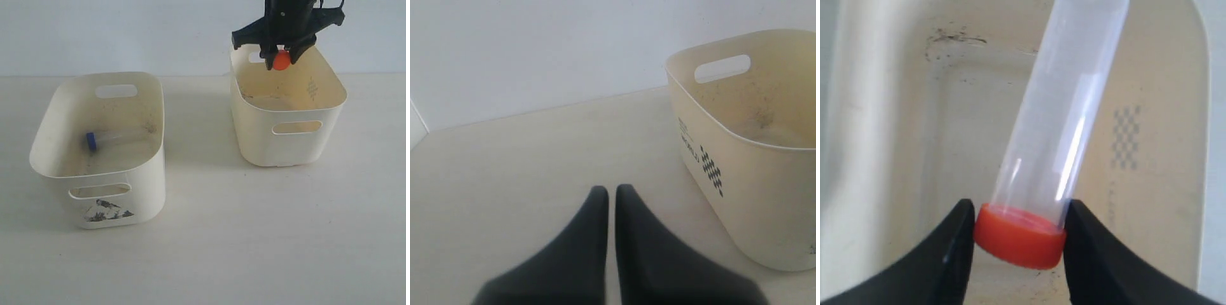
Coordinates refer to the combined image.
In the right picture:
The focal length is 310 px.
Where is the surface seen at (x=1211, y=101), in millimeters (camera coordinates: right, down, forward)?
(193, -38, 322)

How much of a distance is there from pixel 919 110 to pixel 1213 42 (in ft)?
0.980

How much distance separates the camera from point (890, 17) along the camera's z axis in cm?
17.9

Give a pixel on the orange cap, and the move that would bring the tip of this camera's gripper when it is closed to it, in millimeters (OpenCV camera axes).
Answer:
(1020, 237), offset (0, -2, -25)

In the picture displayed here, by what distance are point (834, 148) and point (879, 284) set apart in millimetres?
93

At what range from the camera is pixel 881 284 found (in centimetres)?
6.5

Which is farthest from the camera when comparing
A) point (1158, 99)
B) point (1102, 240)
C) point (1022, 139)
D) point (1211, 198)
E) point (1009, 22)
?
point (1211, 198)

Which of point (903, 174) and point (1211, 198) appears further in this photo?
point (1211, 198)

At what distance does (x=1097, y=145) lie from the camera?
0.266 meters

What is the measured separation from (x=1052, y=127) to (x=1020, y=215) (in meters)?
0.031

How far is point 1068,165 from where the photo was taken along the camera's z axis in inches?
4.19

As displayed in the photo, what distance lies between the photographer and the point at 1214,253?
1.051 ft

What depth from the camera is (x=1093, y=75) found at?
10.8cm

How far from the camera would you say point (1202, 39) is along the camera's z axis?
6.15 inches

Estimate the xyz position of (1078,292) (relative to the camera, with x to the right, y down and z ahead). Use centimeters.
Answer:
(1.7, 4.6, 9.5)

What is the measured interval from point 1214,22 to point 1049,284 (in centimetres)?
30.7

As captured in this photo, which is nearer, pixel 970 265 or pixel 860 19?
pixel 970 265

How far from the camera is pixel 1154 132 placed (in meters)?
0.195
